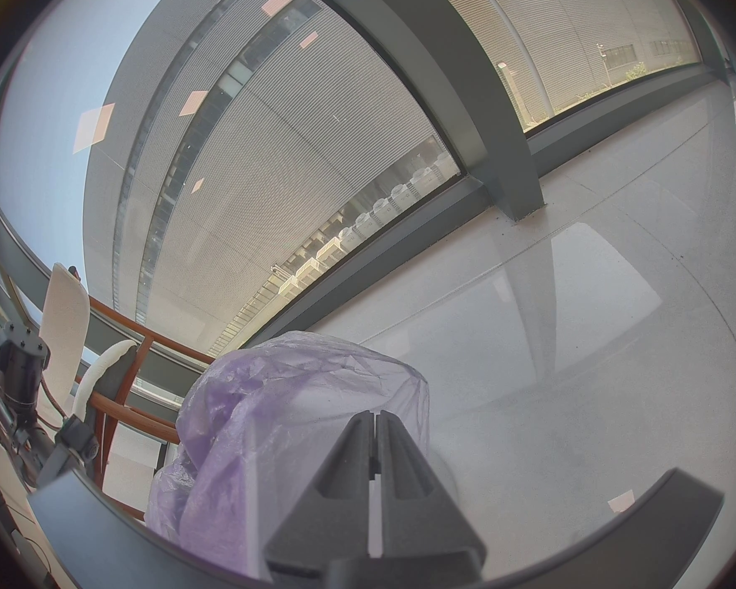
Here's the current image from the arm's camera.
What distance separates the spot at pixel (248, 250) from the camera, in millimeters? 543 millimeters
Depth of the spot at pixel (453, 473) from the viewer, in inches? 8 inches
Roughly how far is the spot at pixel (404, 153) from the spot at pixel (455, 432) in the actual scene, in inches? 19 inches
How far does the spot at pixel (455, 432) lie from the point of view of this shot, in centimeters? 22 centimeters
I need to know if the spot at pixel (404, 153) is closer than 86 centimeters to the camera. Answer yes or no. Yes
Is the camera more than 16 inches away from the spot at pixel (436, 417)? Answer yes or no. No
